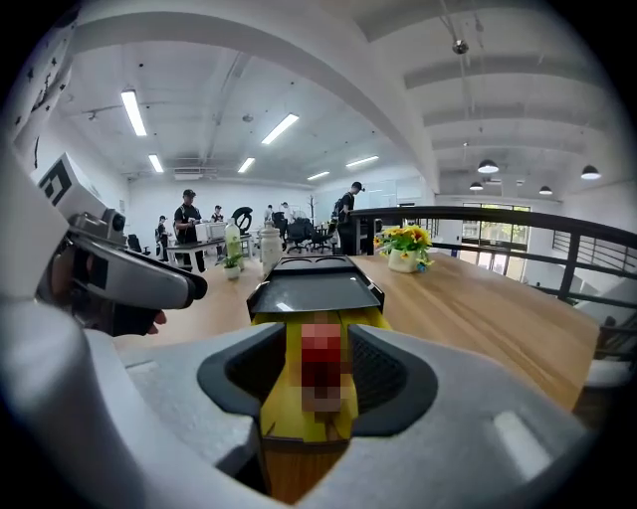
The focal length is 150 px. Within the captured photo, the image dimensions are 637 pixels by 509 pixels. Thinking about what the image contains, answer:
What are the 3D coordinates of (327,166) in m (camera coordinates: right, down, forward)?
(0.396, -3.502, 5.606)

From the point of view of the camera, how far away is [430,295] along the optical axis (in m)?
0.312

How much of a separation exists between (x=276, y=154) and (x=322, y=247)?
3749mm

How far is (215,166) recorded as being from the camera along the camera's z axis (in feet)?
14.176

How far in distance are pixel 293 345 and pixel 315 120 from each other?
450.1 cm

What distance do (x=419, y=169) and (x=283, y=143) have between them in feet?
12.961

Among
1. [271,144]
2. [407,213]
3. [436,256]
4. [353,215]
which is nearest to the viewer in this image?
[436,256]

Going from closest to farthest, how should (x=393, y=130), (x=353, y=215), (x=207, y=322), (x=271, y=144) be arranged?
1. (x=207, y=322)
2. (x=353, y=215)
3. (x=393, y=130)
4. (x=271, y=144)

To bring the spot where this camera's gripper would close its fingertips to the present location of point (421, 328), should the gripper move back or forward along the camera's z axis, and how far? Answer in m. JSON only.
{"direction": "forward", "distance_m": 0.109}

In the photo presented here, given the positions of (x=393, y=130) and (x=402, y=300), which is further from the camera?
(x=393, y=130)

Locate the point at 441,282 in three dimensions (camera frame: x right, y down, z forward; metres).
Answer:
(0.363, 0.089, 0.367)

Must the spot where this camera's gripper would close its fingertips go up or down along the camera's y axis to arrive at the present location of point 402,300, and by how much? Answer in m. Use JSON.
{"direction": "down", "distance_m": 0.057}

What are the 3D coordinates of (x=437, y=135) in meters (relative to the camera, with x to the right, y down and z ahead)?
(3.400, -3.346, 2.956)

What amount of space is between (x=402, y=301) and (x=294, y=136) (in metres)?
4.996

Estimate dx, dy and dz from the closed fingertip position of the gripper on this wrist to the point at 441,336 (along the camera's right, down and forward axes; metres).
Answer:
(0.209, 0.085, 0.081)

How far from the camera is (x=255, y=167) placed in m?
5.427

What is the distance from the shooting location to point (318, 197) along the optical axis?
6133mm

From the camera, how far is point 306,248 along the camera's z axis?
456.9cm

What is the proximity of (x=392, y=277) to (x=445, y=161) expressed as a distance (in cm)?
619.6

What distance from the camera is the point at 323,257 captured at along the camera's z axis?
42.3 cm

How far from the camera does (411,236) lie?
1.471ft

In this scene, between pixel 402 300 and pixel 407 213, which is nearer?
pixel 402 300

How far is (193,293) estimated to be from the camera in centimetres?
8.0

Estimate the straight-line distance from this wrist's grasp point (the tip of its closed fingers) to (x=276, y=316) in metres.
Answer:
0.129

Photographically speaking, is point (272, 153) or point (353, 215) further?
point (272, 153)

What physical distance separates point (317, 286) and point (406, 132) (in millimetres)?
2798

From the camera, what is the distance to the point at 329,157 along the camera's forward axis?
519.4 centimetres
